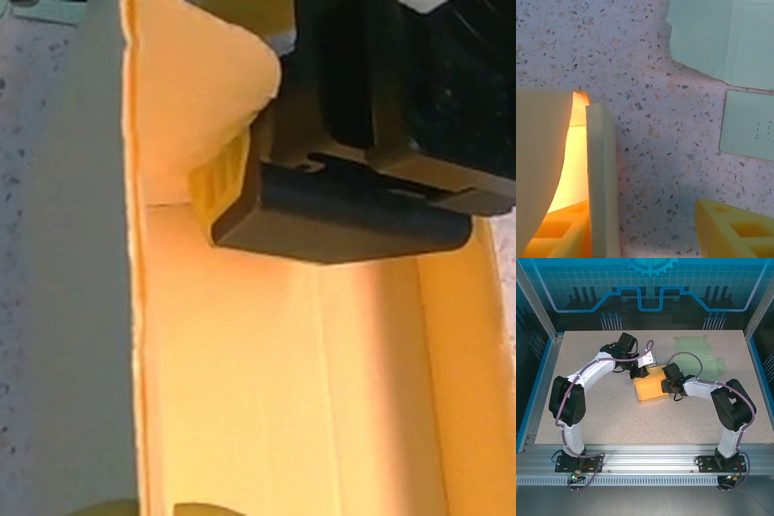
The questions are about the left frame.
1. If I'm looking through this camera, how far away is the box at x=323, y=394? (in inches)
8.7in, roughly.
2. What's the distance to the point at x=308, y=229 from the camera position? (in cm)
The camera is 17.2cm from the point at x=308, y=229.
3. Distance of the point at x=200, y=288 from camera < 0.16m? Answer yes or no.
No.
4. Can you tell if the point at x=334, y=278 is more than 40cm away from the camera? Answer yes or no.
No.
